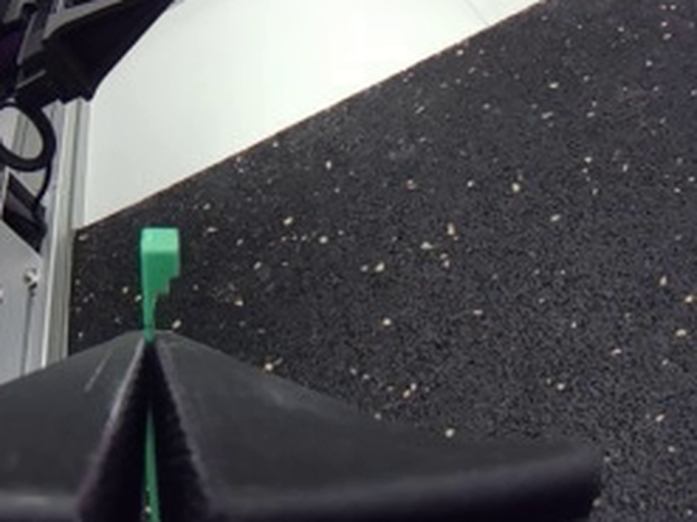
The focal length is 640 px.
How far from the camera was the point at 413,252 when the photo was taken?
0.403 meters

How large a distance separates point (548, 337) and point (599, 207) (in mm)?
88

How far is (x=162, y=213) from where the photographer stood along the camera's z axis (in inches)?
20.01

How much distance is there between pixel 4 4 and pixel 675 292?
439mm

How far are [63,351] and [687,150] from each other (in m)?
0.460

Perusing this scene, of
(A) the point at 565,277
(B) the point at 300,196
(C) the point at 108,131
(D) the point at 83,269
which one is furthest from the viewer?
(C) the point at 108,131

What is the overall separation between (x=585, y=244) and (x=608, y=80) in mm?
134

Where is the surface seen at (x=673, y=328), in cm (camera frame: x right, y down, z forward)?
(17.7, 4.0, 31.3)

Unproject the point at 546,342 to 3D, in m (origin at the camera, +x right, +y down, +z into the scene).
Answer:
(0.110, 0.046, 0.339)

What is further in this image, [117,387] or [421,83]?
[421,83]

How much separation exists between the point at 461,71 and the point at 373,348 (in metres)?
0.229

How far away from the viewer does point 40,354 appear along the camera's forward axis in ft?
1.407

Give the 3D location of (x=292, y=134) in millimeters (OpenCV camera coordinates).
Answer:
(-44, -101, 503)

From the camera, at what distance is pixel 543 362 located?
333mm

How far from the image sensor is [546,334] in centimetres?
34.1

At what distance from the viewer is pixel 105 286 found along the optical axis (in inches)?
18.98

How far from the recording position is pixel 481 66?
47.0 centimetres

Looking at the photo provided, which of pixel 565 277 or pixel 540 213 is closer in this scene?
pixel 565 277

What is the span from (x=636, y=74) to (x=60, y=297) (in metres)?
0.469

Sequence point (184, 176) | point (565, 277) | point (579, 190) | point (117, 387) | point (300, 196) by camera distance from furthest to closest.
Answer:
point (184, 176)
point (300, 196)
point (579, 190)
point (565, 277)
point (117, 387)

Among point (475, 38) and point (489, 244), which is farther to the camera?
point (475, 38)

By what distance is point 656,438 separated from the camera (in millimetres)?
287

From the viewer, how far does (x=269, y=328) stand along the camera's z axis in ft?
1.338
